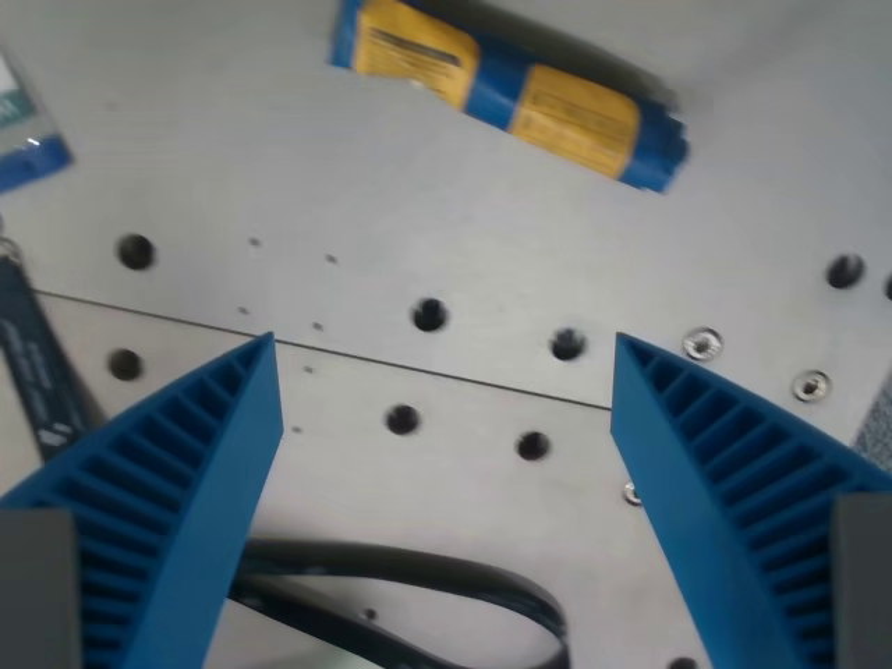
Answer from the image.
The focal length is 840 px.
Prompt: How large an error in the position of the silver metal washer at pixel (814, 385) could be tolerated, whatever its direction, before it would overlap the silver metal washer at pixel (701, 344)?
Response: About 44 millimetres

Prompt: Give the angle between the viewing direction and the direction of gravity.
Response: About 26 degrees

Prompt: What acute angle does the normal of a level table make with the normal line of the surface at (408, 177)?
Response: About 0 degrees

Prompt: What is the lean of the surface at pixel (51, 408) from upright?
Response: About 80 degrees

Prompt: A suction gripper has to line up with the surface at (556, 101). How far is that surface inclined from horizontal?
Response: About 22 degrees

